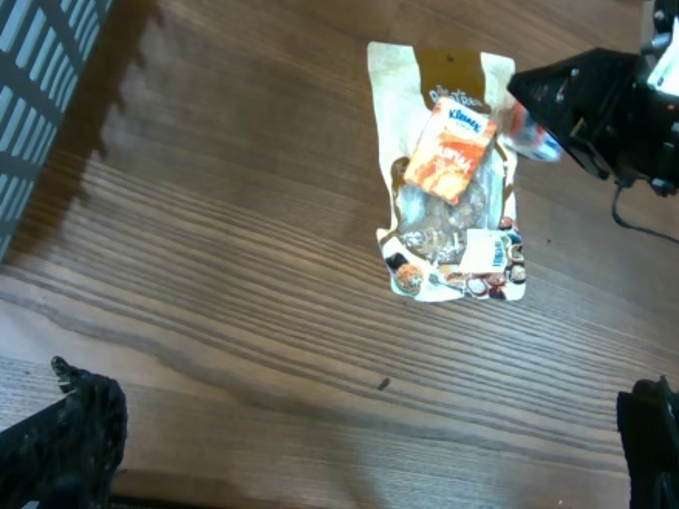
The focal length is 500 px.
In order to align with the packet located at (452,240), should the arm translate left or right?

right

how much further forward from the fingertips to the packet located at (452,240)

31.6 cm

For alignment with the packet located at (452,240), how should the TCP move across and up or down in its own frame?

6.6 cm to the right, 12.5 cm down

